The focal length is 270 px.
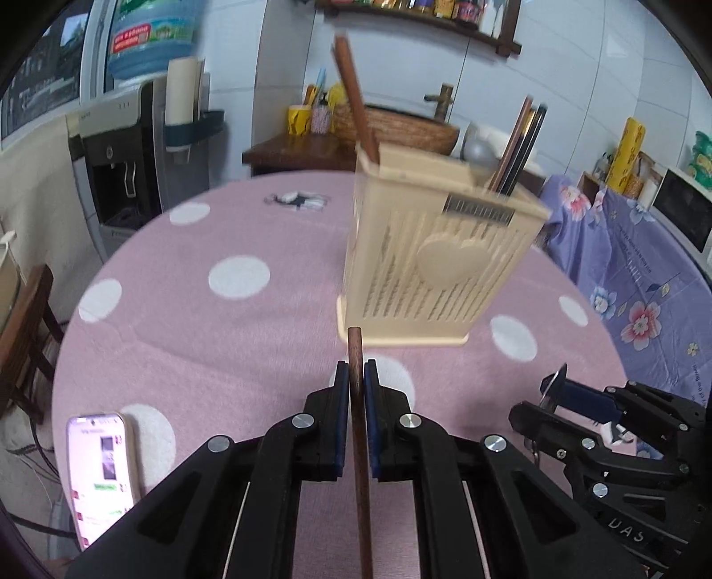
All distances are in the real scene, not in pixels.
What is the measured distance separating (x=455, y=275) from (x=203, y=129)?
67.5 cm

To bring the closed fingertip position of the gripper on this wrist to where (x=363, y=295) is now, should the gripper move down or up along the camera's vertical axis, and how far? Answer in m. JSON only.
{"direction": "up", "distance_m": 0.037}

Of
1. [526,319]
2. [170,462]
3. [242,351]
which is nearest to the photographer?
[170,462]

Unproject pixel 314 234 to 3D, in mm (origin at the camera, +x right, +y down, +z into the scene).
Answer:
(-57, -88, 360)

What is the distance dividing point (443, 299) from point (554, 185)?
726 mm

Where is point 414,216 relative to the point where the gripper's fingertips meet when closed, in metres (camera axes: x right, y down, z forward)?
(0.034, -0.083, 0.022)

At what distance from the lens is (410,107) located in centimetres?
85.2

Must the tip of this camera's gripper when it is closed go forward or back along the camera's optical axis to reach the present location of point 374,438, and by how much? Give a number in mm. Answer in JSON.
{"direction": "back", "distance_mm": 56}

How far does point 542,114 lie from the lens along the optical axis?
6.58 inches

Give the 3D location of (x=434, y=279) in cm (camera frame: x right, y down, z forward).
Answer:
(5.6, -1.4, 19.1)

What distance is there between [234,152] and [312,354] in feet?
2.46

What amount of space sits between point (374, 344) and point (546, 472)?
21.0cm

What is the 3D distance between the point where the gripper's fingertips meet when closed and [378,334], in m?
0.11

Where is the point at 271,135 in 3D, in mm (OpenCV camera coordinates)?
(-282, -539, 753)

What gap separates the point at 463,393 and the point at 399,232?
0.15 meters

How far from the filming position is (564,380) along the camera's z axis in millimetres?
123

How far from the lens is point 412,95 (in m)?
0.82

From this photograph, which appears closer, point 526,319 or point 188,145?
point 526,319

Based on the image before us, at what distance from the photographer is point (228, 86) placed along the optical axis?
536mm

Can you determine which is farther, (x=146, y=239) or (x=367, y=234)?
(x=146, y=239)

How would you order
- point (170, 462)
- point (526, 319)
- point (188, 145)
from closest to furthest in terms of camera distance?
point (170, 462) → point (526, 319) → point (188, 145)

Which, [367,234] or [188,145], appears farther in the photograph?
[188,145]

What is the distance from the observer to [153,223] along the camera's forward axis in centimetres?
32.9

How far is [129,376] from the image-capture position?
169mm

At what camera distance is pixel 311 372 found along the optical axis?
21.4cm

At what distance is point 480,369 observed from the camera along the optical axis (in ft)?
0.79

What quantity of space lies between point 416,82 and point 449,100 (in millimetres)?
154
